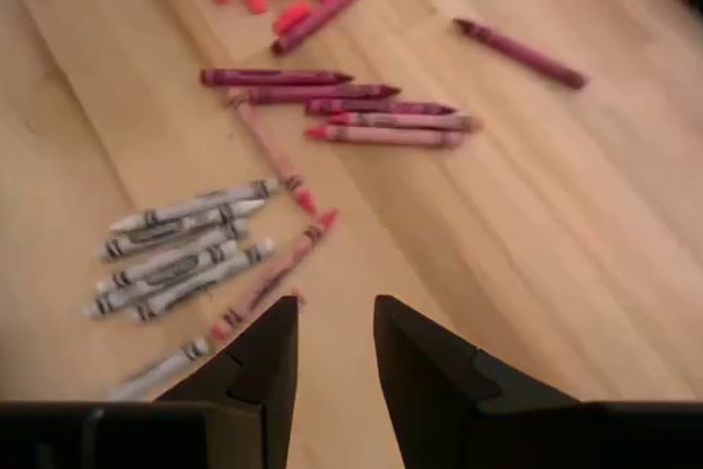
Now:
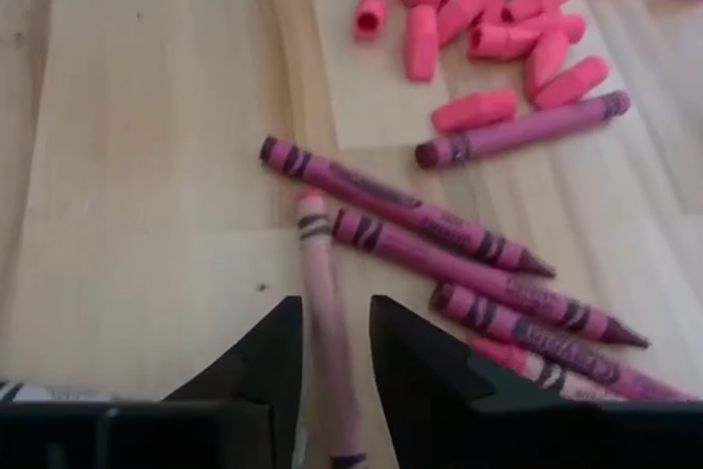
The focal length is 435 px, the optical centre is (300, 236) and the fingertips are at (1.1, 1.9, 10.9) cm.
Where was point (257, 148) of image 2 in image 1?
[196, 78]
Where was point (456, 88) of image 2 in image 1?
[280, 7]
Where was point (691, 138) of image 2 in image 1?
out of view
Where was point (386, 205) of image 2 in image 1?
[268, 78]
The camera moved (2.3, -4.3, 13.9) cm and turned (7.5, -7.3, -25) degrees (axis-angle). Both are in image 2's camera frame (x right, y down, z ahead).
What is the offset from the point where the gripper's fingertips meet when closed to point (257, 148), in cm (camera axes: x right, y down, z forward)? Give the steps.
Same point in image 1: (196, 78)
Lens distortion: small
Corrected for the turn = (196, 78) rotated by (-7.5, 7.3, 25) degrees = (315, 124)
Disparity in x = 315 - 257 = 58 px
Pixels from centre = 315 - 300 = 15 px
Depth = (focal length · move right - pixels from centre · move ahead) / disparity = (435 · 2.3 - 15 · 13.9) / 58 = (1000.5 - 208.5) / 58 = 792 / 58 = 13.7 cm
Right of the camera = (x - centre x) · depth / focal length = (257 - 300) · 13.7 / 435 = -1.4 cm
Down from the camera = (y - centre y) · depth / focal length = (148 - 236) · 13.7 / 435 = -2.8 cm
From the fingertips = (right, down, depth) - fingertips = (-1.4, -2.8, 13.7) - (1.1, 1.9, 10.9) = (-2.5, -4.7, 2.8) cm
Between the fingers? no
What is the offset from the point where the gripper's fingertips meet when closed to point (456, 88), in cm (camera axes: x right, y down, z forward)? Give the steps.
Same point in image 1: (280, 7)
Lens distortion: small
Corrected for the turn = (280, 7) rotated by (-7.5, 7.3, 25) degrees = (416, 95)
Disparity in x = 416 - 456 = -40 px
Pixels from centre = 416 - 300 = 116 px
Depth = (focal length · move right - pixels from centre · move ahead) / disparity = (435 · 2.3 - 116 · 13.9) / (-40) = (1000.5 - 1612.4) / (-40) = -611.9 / (-40) = 15.3 cm
Right of the camera = (x - centre x) · depth / focal length = (456 - 300) · 15.3 / 435 = 5.5 cm
Down from the camera = (y - centre y) · depth / focal length = (88 - 236) · 15.3 / 435 = -5.2 cm
From the fingertips = (right, down, depth) - fingertips = (5.5, -5.2, 15.3) - (1.1, 1.9, 10.9) = (4.4, -7.1, 4.4) cm
Between the fingers? no
